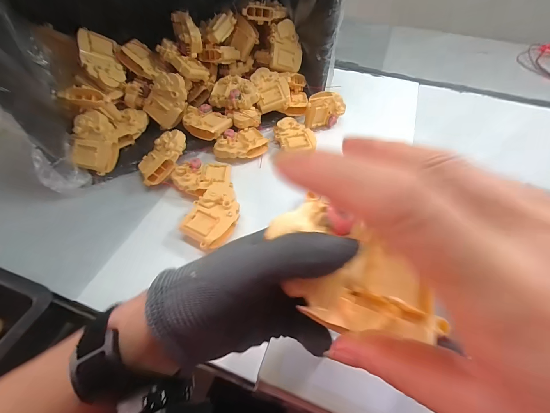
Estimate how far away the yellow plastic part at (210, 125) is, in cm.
52.5
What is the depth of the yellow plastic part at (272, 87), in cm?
55.8
